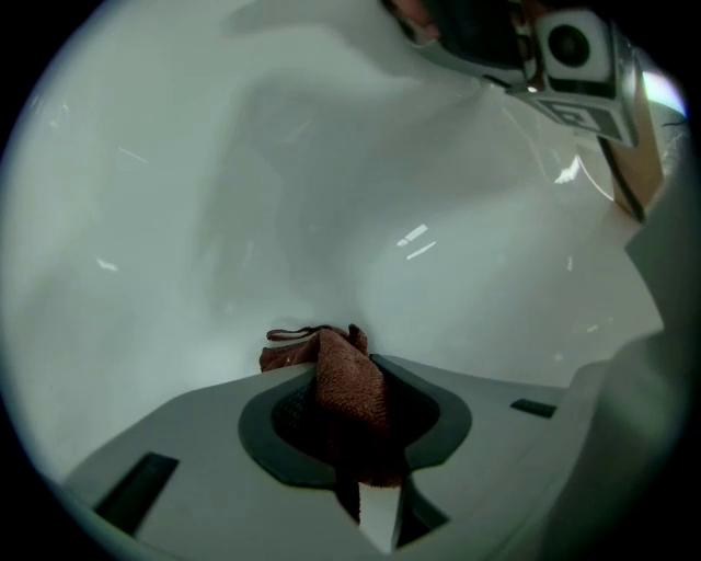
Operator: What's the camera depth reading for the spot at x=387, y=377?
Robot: Approximately 86 millimeters.
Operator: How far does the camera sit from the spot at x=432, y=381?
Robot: That's 68 millimeters.
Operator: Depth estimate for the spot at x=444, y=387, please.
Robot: It's roughly 62 millimeters from the lens.
